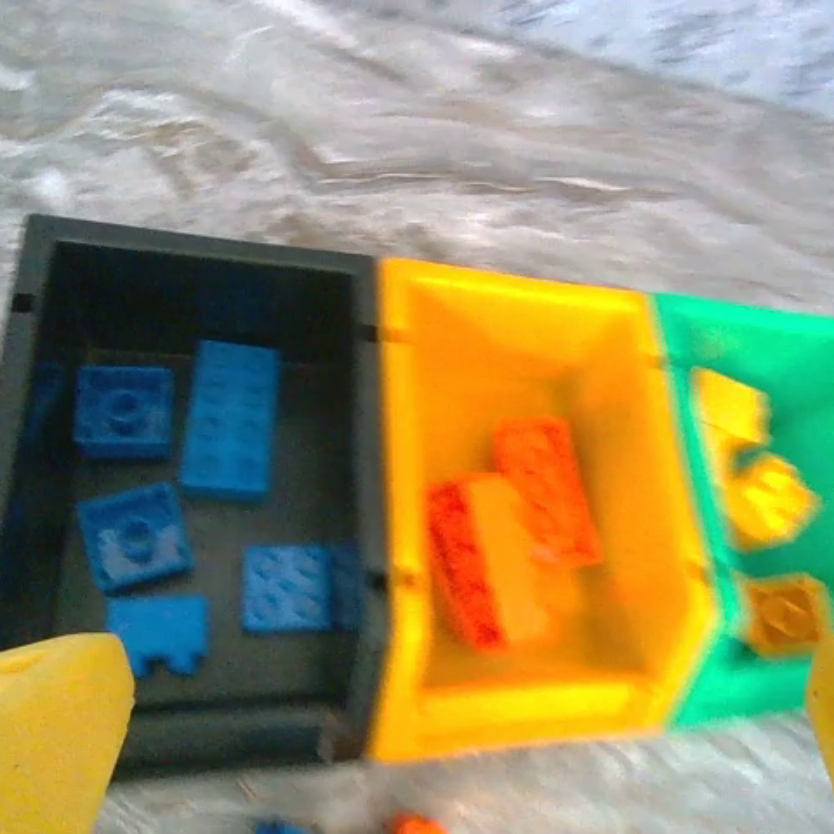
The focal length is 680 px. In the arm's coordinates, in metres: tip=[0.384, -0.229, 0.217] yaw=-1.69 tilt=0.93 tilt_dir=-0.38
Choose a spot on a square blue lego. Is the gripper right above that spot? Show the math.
Square blue lego: pixel (134, 537)
Going straight down, the gripper lands at: (312, 711)
Gap right in the picture ≈ -0.067 m
Gap up in the picture ≈ 0.057 m
Picture right, in the arm's axes = (cos(yaw), sin(yaw)) = (cos(-1.69), sin(-1.69)) = (-0.119, -0.993)
Picture up, in the arm's axes = (-sin(yaw), cos(yaw)) = (0.993, -0.119)
Move = gap right · picture right + gap up · picture up = -0.067 · (-0.119, -0.993) + 0.057 · (0.993, -0.119) = (0.065, 0.060) m
Target = tip + move = (0.384, -0.229) + (0.065, 0.060) = (0.449, -0.169) m
Distance to move = √(0.065² + 0.060²) = 0.088 m
Lined up (within 0.02 m)? 0.088 ≥ 0.02, so no
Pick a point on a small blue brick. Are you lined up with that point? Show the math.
Small blue brick: pixel (285, 581)
Going straight down, the gripper lands at: (312, 711)
Gap right in the picture ≈ -0.011 m
Gap up in the picture ≈ 0.047 m
Picture right, in the arm's axes = (cos(yaw), sin(yaw)) = (cos(-1.69), sin(-1.69)) = (-0.119, -0.993)
Picture up, in the arm's axes = (-sin(yaw), cos(yaw)) = (0.993, -0.119)
Move = gap right · picture right + gap up · picture up = -0.011 · (-0.119, -0.993) + 0.047 · (0.993, -0.119) = (0.048, 0.005) m
Target = tip + move = (0.384, -0.229) + (0.048, 0.005) = (0.432, -0.224) m
Distance to move = √(0.048² + 0.005²) = 0.048 m
Lined up (within 0.02 m)? 0.048 ≥ 0.02, so no
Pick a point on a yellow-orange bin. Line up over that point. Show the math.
Yellow-orange bin: pixel (482, 348)
Going straight down, the gripper lands at: (312, 711)
Gap right in the picture ≈ 0.064 m
Gap up in the picture ≈ 0.156 m
Picture right, in the arm's axes = (cos(yaw), sin(yaw)) = (cos(-1.69), sin(-1.69)) = (-0.119, -0.993)
Picture up, in the arm's axes = (-sin(yaw), cos(yaw)) = (0.993, -0.119)
Move = gap right · picture right + gap up · picture up = 0.064 · (-0.119, -0.993) + 0.156 · (0.993, -0.119) = (0.147, -0.082) m
Target = tip + move = (0.384, -0.229) + (0.147, -0.082) = (0.531, -0.311) m
Distance to move = √(0.147² + (-0.082)²) = 0.168 m
Already lined up (within 0.02 m)? 0.168 ≥ 0.02, so no
